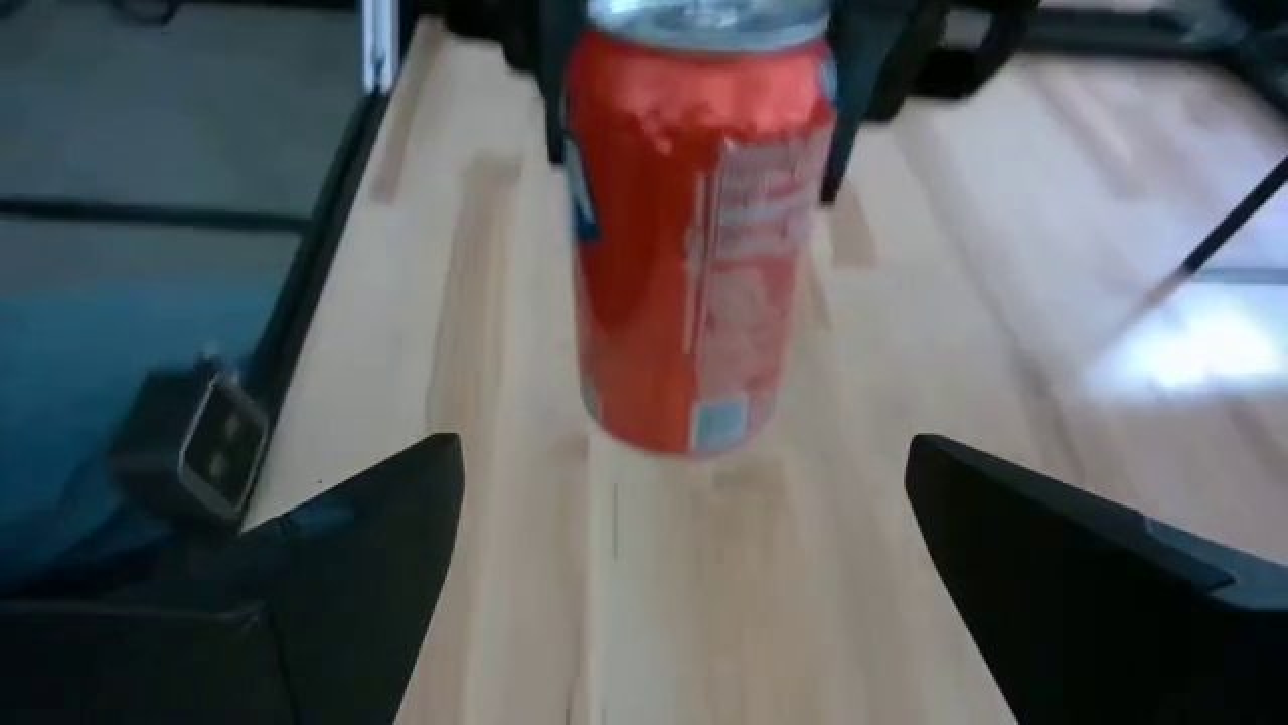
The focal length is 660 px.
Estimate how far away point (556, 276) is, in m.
0.37
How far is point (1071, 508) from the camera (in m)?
0.08
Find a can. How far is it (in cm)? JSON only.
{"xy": [699, 242], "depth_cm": 15.0}
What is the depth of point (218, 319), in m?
0.33
